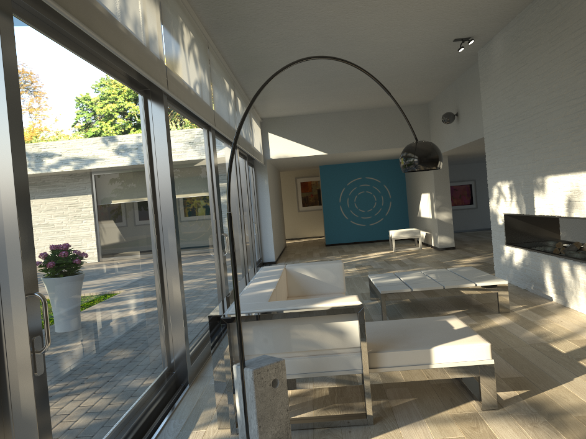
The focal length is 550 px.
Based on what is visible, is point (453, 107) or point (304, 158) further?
point (304, 158)

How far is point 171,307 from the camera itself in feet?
12.8

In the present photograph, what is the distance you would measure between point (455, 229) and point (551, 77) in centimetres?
1098

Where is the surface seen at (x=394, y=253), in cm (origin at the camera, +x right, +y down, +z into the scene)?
(216, 71, 1174)

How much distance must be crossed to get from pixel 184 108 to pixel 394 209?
10867 mm

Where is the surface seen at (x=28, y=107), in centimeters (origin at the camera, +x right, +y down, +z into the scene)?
(-107, -45, 223)

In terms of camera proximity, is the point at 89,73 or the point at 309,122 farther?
the point at 309,122

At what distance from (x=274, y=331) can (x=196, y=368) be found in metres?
1.36

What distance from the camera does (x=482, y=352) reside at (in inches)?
119

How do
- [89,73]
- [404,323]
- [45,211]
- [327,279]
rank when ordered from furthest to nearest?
[327,279]
[404,323]
[89,73]
[45,211]

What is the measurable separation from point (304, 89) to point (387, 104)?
8.89ft

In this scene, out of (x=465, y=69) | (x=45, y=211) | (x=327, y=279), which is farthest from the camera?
(x=465, y=69)

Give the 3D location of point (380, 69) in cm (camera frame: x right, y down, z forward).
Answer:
(127, -217, 795)

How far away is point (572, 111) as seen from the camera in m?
4.89

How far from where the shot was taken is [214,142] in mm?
5808

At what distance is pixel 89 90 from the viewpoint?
2.88 meters

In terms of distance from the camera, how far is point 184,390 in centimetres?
379

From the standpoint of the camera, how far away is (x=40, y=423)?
205 cm

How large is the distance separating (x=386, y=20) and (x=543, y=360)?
370 centimetres

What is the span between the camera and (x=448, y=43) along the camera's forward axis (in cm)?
682

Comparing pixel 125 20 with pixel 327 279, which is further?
pixel 327 279

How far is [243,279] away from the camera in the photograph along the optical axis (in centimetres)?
452

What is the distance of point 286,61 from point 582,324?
4.55m
